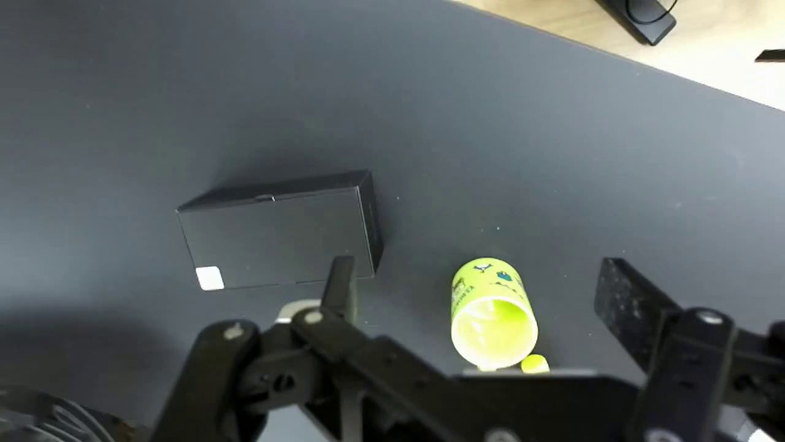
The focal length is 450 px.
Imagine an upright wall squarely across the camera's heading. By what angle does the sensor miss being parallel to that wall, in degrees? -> 69°
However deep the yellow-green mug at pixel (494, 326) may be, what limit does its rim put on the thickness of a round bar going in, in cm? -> 7.9cm
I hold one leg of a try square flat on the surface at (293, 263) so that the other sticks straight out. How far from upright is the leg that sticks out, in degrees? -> 2°
